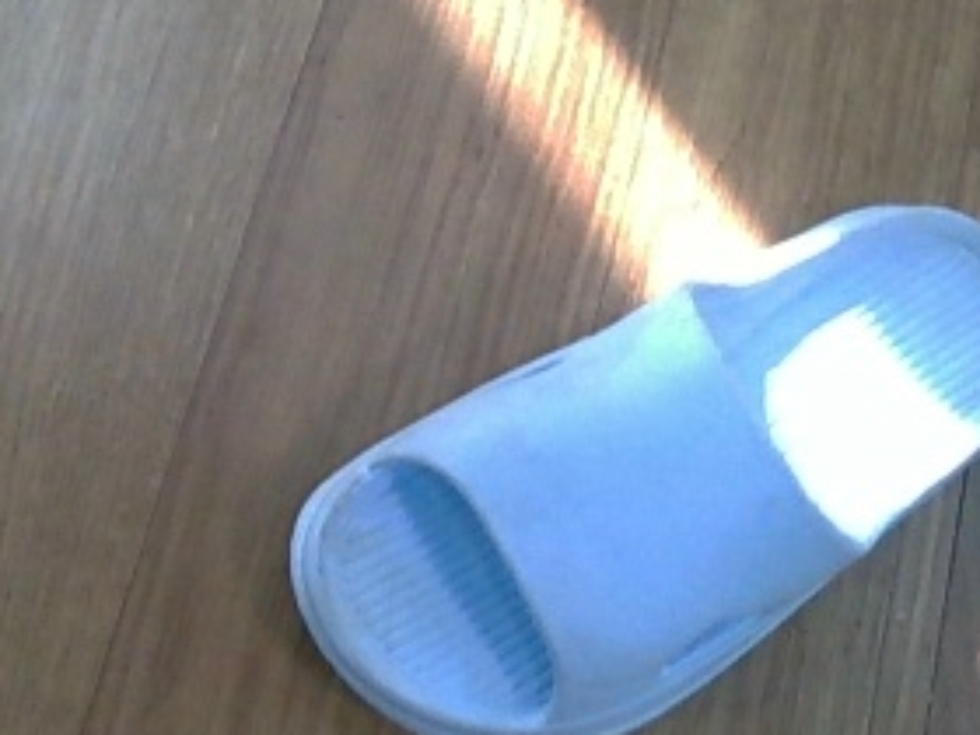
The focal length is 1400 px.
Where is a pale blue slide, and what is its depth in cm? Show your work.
Position in the image: (565, 547)
Edge pixels: (607, 329), (762, 639)
Span in the image = √((762 − 607)² + (639 − 329)²) = 347 px
Real span ≈ 9.8 cm
Depth = focal length × real span / span in the image = 1400 × 9.8 / 347 = 39.5 cm
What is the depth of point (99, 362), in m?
0.42
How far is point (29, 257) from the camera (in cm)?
43.3
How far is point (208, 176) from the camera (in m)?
0.45
